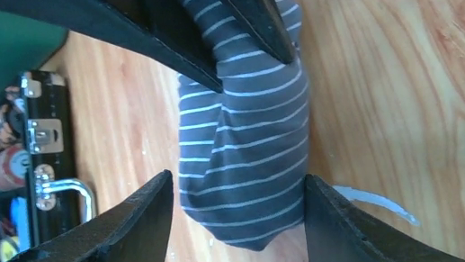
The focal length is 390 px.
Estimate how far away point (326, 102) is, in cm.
15.6
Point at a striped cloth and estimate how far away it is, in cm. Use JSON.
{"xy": [242, 124], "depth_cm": 13.4}
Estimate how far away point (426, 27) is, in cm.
12.7
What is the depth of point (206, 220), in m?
0.14
